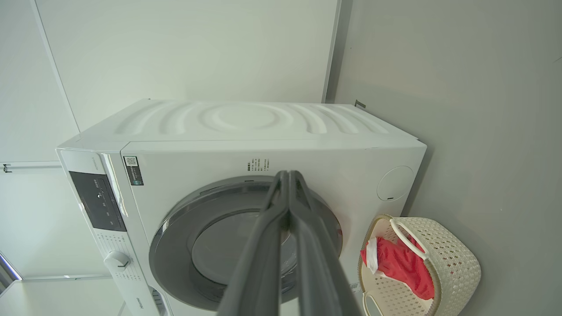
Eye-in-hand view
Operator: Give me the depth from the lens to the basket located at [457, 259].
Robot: 40.7 cm
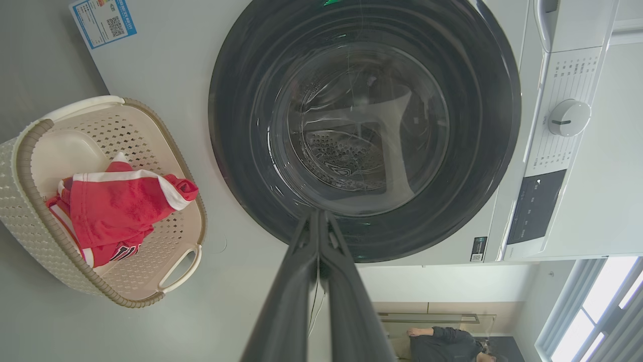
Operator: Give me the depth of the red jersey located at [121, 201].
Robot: 35.3 cm
